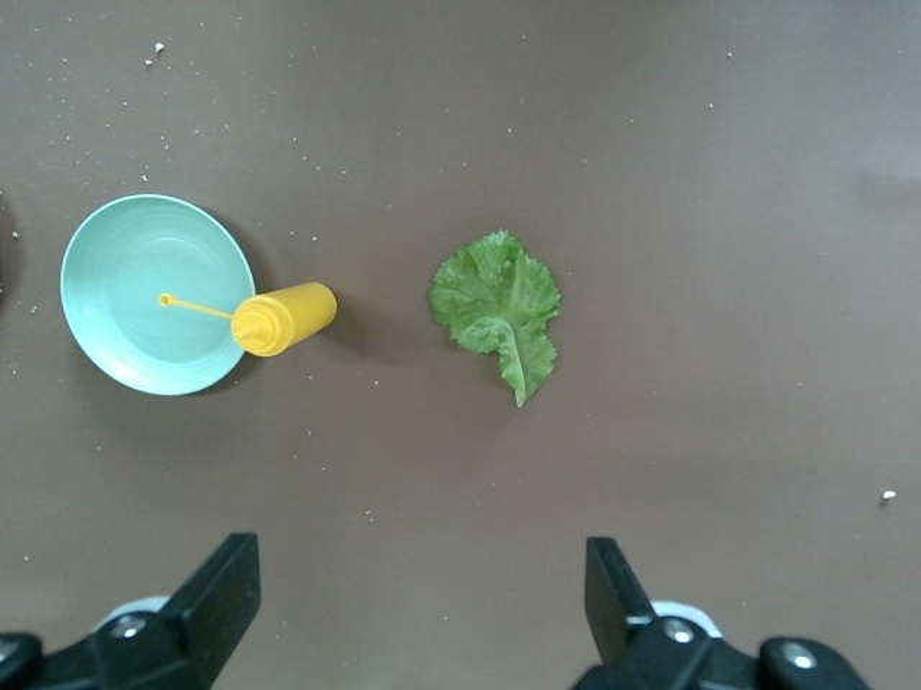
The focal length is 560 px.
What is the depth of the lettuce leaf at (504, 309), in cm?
55.2
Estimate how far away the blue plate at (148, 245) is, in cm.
56.6
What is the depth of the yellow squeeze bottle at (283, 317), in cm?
43.8
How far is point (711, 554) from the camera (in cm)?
59.1
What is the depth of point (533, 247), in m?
0.543
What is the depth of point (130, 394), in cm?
59.1
